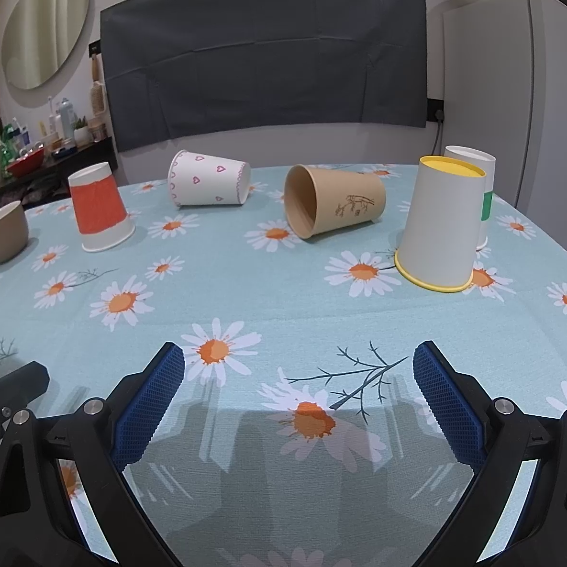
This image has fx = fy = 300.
<question>Taking the dark cloth at pixel 262,55 as the reference, is the white heart cup at pixel 208,178 farther or closer from the camera's point of view?</question>
<answer>closer</answer>
<question>Find the white heart cup at pixel 208,178 in the image. Is the orange cup at pixel 98,207 to the right or left of it?</question>
<answer>left</answer>
<question>Pretend the robot grabs the yellow-rimmed cup at pixel 442,223 and brings it to the white heart cup at pixel 208,178. Does the gripper carry it left or right in the frame?</question>
<answer>left</answer>
<question>Compared with the orange cup at pixel 98,207, which side is the brown cup at pixel 334,206 on in the image, left or right?</question>
<answer>right</answer>
<question>in this photo, which way does the yellow-rimmed cup at pixel 442,223 have to slide to end up at the dark cloth at pixel 262,55: right or left?</question>
<answer>left</answer>
